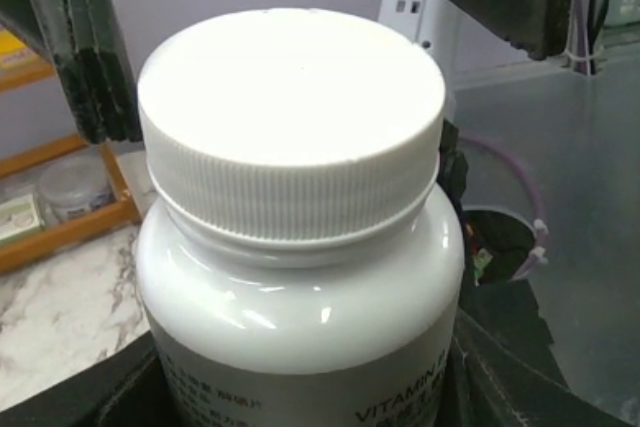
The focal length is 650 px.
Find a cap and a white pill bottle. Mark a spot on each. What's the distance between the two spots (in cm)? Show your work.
Cap: pixel (292, 123), depth ≈ 7.3 cm
White pill bottle: pixel (299, 247), depth ≈ 7.4 cm
Offset across the image ≈ 1.4 cm
Depth offset = 7.4 - 7.3 = 0.1 cm
Distance = √(offset across the image² + depth offset²) = √(1.4² + 0.1²) = 1.4 cm
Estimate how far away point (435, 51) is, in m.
0.42
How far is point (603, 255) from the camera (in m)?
0.51
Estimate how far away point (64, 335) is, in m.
0.52
